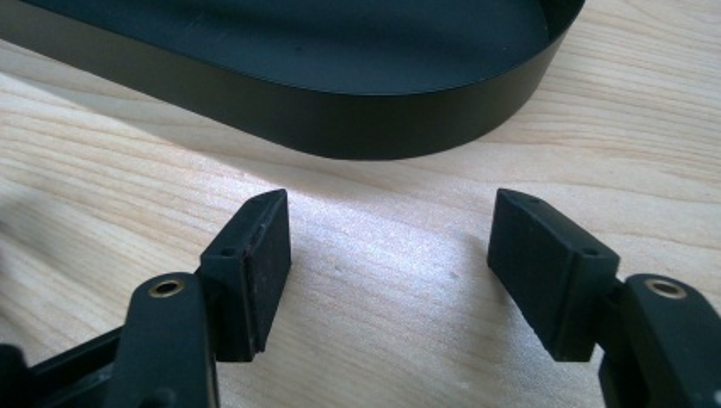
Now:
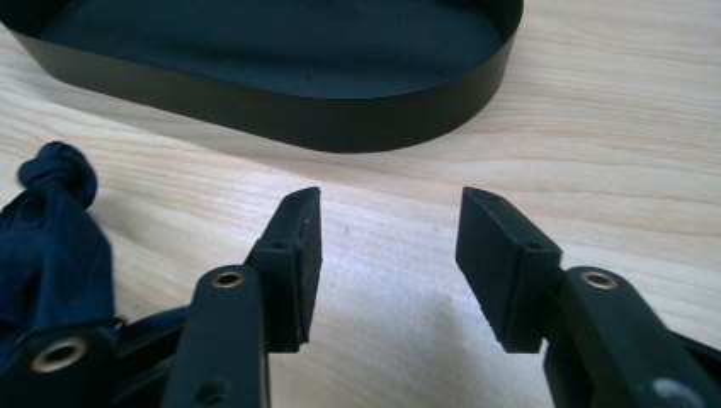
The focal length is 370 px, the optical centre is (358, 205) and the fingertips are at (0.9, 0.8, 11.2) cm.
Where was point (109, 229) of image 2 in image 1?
[19, 245]
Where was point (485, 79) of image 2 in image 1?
[526, 77]
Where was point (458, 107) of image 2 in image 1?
[489, 111]
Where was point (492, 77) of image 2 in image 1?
[534, 74]
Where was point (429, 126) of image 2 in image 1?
[450, 132]
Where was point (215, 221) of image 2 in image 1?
[163, 244]
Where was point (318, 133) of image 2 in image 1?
[307, 131]
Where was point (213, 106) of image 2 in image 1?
[173, 83]
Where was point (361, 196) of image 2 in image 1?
[360, 220]
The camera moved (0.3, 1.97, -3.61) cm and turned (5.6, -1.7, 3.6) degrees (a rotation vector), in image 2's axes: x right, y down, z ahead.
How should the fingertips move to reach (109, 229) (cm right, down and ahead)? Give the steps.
Same point in image 1: (19, 245)
Lens distortion: small
With the camera's turn undone = (19, 245) rotated by (-5.6, 1.7, -3.6) degrees = (37, 301)
Shift in x = 37 - 109 = -72 px
Pixels from centre = 37 - 358 = -321 px
Depth = (focal length · move right - pixels from centre · move ahead) / shift = (370 · 0.3 - (-321) · (-3.61)) / (-72) = (111 - 1158.81) / (-72) = -1047.81 / (-72) = 14.6 cm
Right of the camera = (x - centre x) · depth / focal length = (109 - 358) · 14.6 / 370 = -9.8 cm
Down from the camera = (y - centre y) · depth / focal length = (229 - 205) · 14.6 / 370 = 0.9 cm
Offset = (right, down, depth) - fingertips = (-9.8, 0.9, 14.6) - (0.9, 0.8, 11.2) = (-10.7, 0.1, 3.4) cm
Between the fingers? no
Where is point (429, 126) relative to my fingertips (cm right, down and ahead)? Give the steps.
Same point in image 1: (450, 132)
Lens distortion: small
With the camera's turn undone = (450, 132) rotated by (-5.6, 1.7, -3.6) degrees = (457, 163)
Shift in y = 163 - 126 = 37 px
Pixels from centre = 163 - 205 = -42 px
Depth = (focal length · move down - pixels from centre · move ahead) / shift = (370 · 1.97 - (-42) · (-3.61)) / 37 = (728.9 - 151.62) / 37 = 577.28 / 37 = 15.6 cm
Right of the camera = (x - centre x) · depth / focal length = (429 - 358) · 15.6 / 370 = 3.0 cm
Down from the camera = (y - centre y) · depth / focal length = (126 - 205) · 15.6 / 370 = -3.3 cm
Offset = (right, down, depth) - fingertips = (3.0, -3.3, 15.6) - (0.9, 0.8, 11.2) = (2.1, -4.1, 4.4) cm
Between the fingers? no
